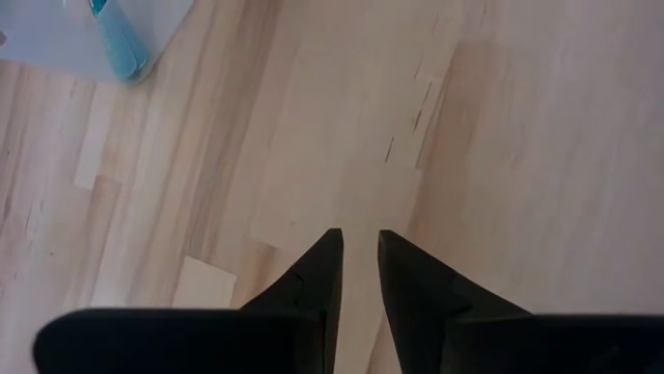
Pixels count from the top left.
### Calculate the distance from the spot at [55, 278] to the spot at [413, 189]. Give it in centimetres. Reply in plain English.
The segment joining the spot at [55, 278] and the spot at [413, 189] has a length of 27.8 centimetres.

### Let me know the depth of the spot at [597, 111]. Give it in centimetres. Reply in plain English.
In this image, the depth of the spot at [597, 111] is roughly 15.8 centimetres.

### camera distance: the spot at [413, 189] less than the spot at [164, 107]?
yes

